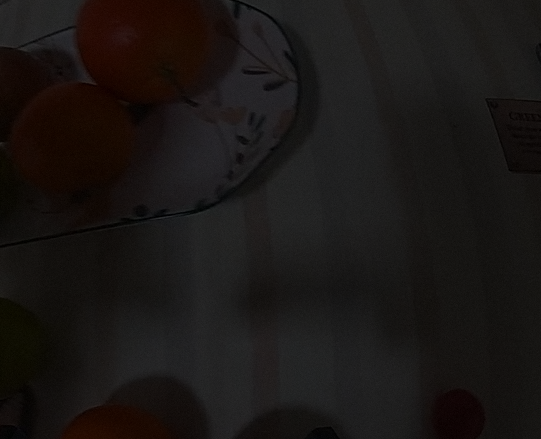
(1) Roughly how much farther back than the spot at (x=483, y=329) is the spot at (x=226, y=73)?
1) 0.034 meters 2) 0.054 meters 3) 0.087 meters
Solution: 2) 0.054 meters
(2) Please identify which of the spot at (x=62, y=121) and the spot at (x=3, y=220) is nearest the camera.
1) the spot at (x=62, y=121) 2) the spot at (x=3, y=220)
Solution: 1) the spot at (x=62, y=121)
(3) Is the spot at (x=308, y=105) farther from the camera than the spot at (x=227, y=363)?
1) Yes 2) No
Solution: 1) Yes
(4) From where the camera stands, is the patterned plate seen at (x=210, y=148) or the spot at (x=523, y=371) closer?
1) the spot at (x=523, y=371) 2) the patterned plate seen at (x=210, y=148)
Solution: 1) the spot at (x=523, y=371)
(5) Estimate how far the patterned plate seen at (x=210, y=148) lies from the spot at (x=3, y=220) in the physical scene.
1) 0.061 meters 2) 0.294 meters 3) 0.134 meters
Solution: 3) 0.134 meters
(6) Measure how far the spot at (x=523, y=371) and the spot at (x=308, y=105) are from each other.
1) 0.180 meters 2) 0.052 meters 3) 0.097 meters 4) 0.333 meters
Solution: 1) 0.180 meters
